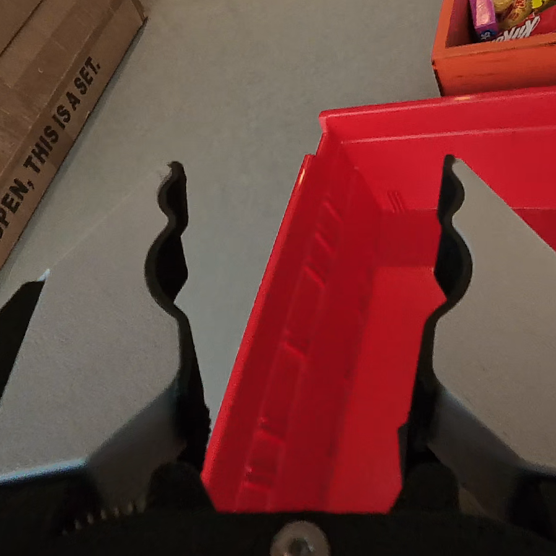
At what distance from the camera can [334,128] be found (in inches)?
12.43

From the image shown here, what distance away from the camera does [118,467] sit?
72 mm

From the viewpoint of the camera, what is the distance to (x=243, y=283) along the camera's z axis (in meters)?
0.42

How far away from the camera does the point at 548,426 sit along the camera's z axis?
0.219 ft

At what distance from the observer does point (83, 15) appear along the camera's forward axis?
63.1cm

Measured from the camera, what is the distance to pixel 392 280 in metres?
0.35

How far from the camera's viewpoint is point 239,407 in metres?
0.26

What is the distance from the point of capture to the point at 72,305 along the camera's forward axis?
9.0 cm
